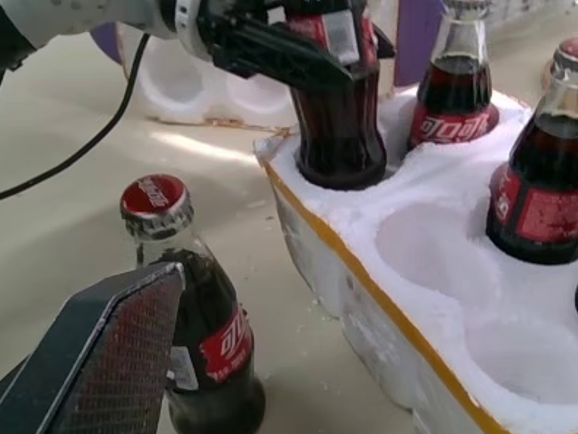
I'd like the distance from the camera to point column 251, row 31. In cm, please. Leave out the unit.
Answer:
32.5
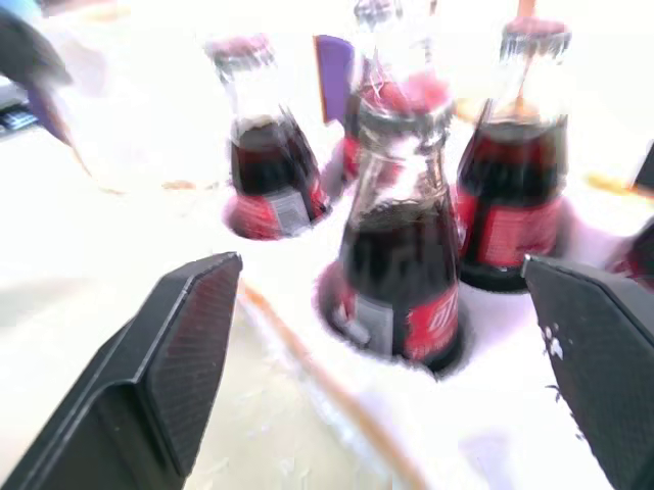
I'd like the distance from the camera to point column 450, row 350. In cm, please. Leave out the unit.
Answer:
18.4
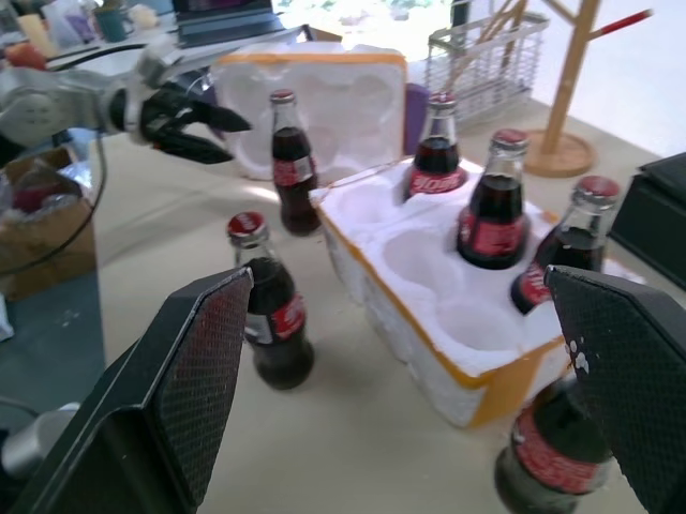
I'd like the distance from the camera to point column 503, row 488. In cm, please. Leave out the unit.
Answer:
30.1
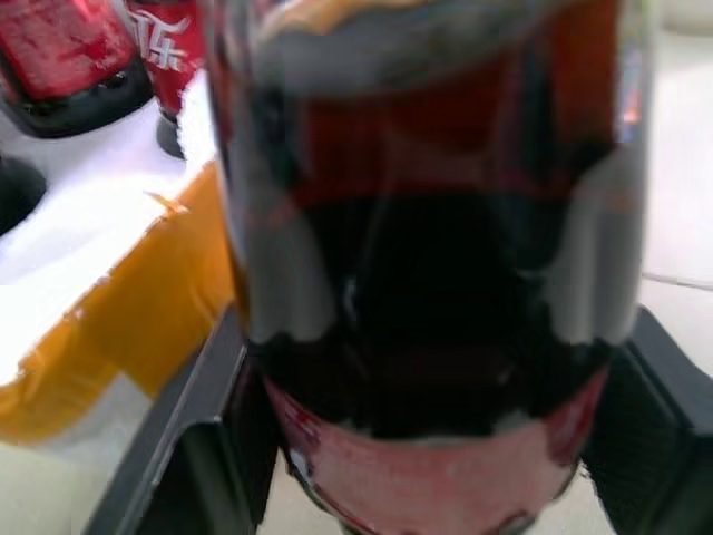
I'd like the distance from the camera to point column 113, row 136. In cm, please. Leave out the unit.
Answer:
18.1
